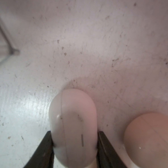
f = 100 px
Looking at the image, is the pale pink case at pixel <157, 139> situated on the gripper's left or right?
Right

